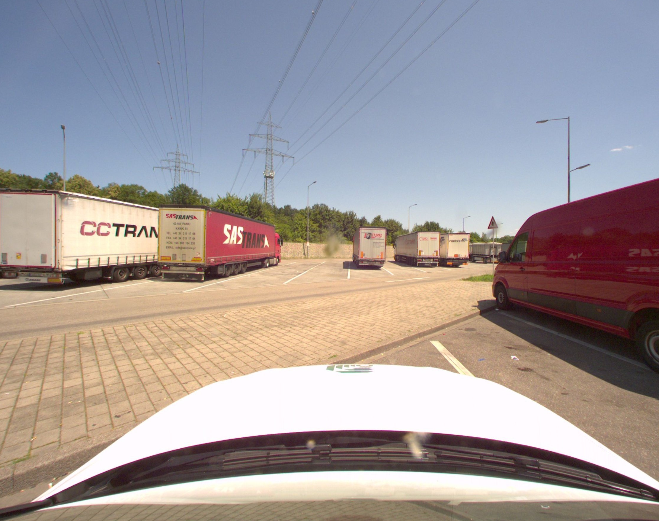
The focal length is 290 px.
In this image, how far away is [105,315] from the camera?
769 cm

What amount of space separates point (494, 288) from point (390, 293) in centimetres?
330

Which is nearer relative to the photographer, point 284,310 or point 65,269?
point 284,310

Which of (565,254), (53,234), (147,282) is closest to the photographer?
(565,254)

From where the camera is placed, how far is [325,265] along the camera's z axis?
31318mm

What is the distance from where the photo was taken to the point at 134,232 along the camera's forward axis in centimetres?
1596

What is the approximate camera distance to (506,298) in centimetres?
756

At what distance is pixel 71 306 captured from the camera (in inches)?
370

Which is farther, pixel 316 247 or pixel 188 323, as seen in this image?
pixel 316 247

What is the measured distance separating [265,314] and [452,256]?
29.7 meters

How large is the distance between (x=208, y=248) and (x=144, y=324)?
10.4 meters

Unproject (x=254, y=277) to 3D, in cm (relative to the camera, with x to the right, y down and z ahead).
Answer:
(-471, 107, 1863)

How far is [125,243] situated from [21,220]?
3.78m

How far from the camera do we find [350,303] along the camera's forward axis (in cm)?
823

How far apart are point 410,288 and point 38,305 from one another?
12617 mm

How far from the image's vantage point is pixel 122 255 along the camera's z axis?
15219mm

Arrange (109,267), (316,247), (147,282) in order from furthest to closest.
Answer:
(316,247) > (147,282) > (109,267)

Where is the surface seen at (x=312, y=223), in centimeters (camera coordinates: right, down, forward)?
(-301, -692, 5445)

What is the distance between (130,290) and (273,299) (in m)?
7.35

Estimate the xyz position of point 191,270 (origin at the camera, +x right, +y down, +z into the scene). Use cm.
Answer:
(-725, 53, 1573)

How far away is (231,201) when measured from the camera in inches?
1772

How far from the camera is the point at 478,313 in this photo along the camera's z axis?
7205 mm

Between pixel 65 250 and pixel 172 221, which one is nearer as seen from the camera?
pixel 65 250
